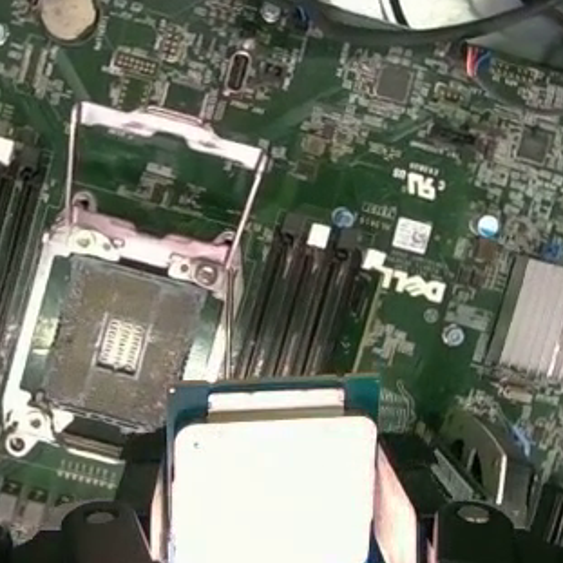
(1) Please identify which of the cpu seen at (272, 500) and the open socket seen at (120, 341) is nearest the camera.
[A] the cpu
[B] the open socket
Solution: [A]
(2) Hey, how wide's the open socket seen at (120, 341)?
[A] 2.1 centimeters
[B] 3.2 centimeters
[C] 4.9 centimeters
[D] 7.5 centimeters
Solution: [D]
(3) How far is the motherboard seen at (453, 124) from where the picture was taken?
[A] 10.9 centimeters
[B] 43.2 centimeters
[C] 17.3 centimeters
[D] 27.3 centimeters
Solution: [D]
